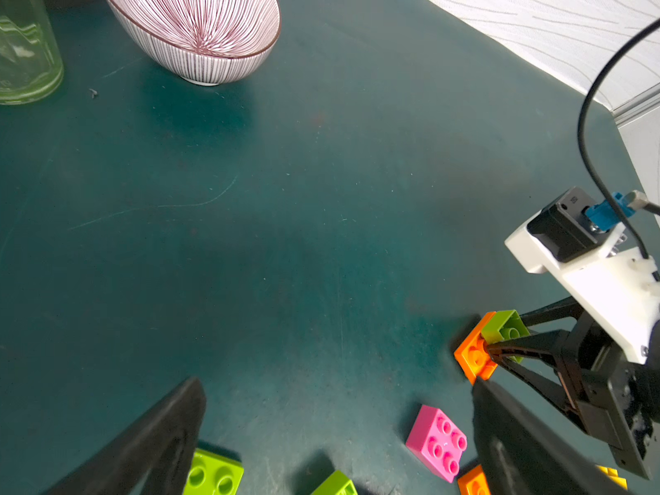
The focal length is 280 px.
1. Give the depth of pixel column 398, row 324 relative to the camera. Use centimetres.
23.0 cm
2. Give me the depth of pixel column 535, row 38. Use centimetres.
46.7 cm
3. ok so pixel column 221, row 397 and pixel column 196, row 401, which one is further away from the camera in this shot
Pixel column 221, row 397
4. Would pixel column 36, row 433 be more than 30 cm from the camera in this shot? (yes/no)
No
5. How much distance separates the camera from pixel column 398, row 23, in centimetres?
36.1 cm
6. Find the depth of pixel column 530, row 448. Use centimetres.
6.7 cm
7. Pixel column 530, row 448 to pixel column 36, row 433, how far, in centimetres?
20.6 cm
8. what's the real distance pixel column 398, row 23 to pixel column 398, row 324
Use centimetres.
36.8 cm
